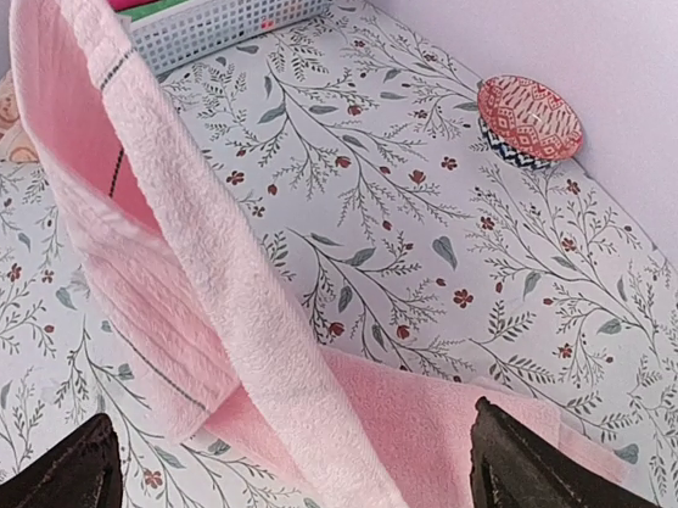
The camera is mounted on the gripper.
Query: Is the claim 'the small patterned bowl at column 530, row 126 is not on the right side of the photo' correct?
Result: no
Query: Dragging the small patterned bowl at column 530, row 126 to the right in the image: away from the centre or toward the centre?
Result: away from the centre
